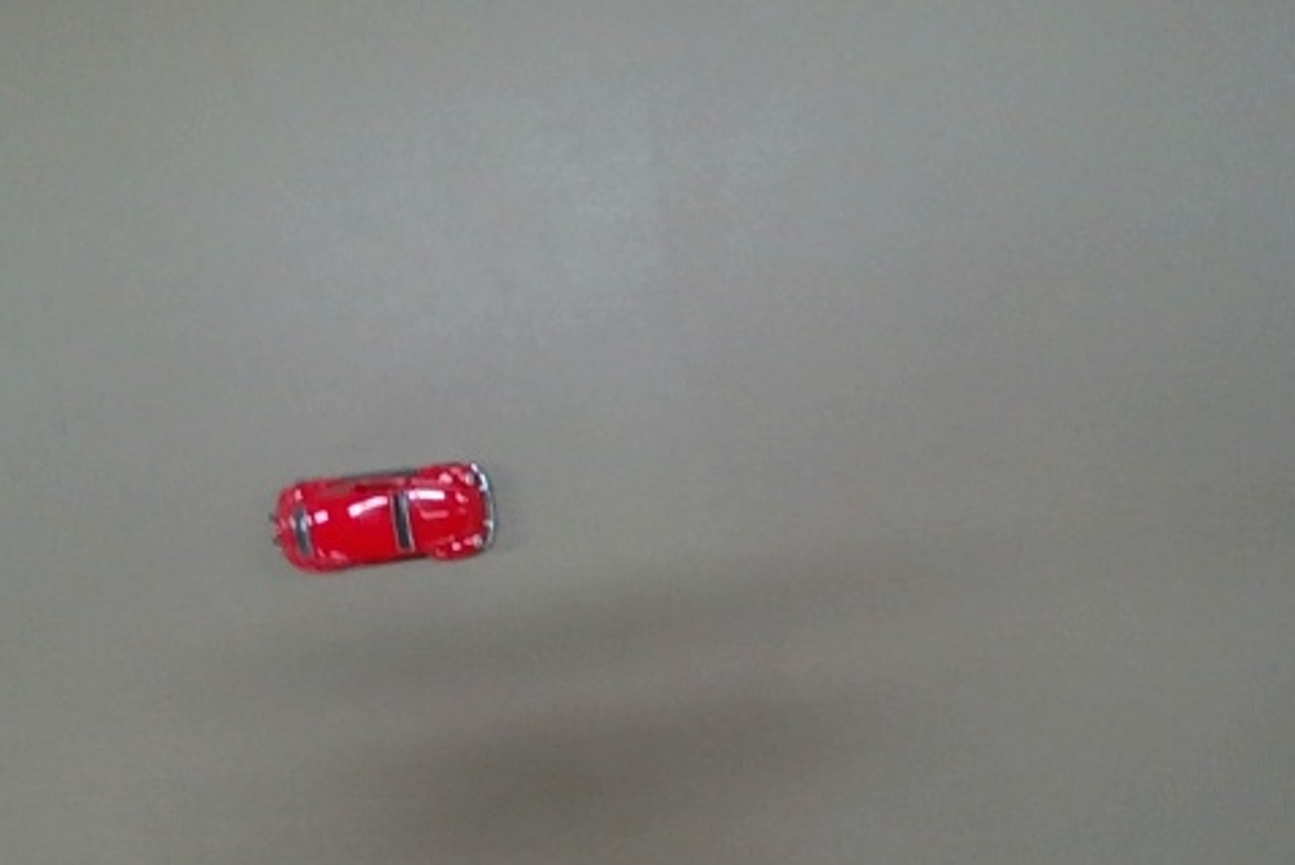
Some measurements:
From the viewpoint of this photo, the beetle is 50.6 centimeters away.
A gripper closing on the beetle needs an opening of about 4.3 centimeters.
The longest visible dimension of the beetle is 10.8 centimeters.
